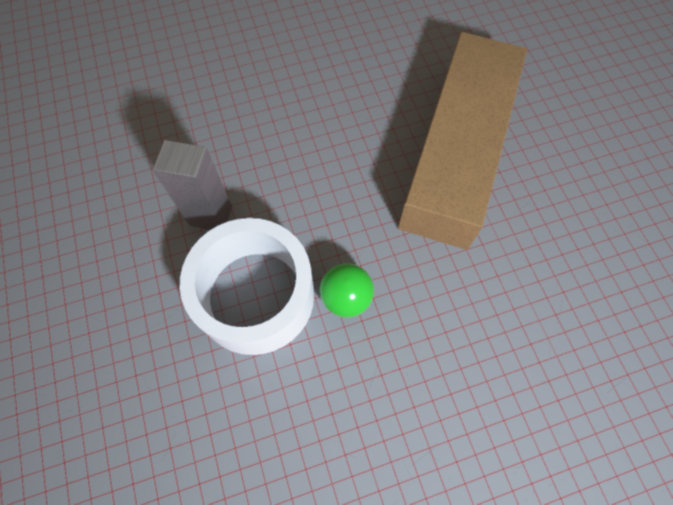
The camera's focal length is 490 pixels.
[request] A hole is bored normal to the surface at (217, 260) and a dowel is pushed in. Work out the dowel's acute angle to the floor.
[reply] Around 0 deg.
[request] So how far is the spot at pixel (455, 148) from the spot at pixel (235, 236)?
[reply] Around 7.7 inches.
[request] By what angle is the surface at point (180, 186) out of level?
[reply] Around 90 deg.
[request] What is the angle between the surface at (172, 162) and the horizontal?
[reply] Around 0 deg.
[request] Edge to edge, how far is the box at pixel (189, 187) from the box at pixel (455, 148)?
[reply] Around 5.9 inches.
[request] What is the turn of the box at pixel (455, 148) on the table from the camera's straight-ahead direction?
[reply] Around 19 deg.
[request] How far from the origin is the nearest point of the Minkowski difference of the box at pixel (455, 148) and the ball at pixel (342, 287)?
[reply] Around 2.2 inches.
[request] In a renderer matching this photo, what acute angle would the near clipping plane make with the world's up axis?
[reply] Around 68 deg.
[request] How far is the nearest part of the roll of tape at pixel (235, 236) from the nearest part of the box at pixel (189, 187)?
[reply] Around 0.7 inches.
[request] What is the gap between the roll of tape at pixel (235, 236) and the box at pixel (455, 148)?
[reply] Around 3.4 inches.
